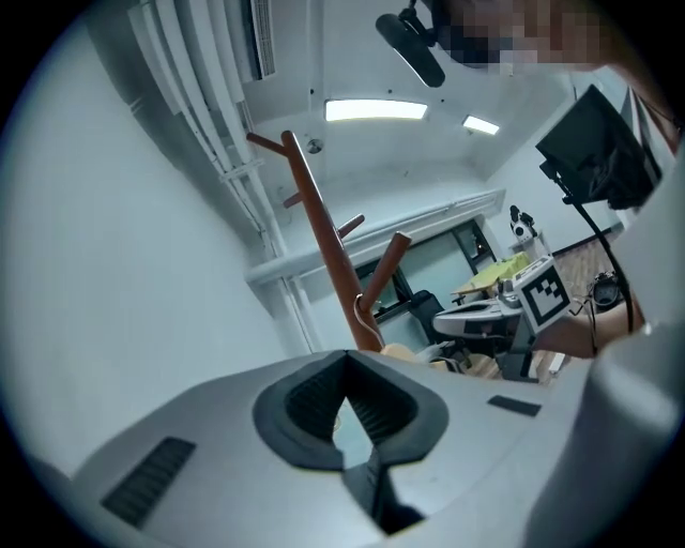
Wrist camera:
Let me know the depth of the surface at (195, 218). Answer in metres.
0.925 m

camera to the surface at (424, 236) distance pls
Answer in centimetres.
230.9 cm

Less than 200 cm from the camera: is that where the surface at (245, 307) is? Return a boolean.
True

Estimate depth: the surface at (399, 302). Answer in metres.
2.503 m

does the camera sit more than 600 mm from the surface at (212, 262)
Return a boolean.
True

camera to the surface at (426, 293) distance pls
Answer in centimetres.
215.5 cm

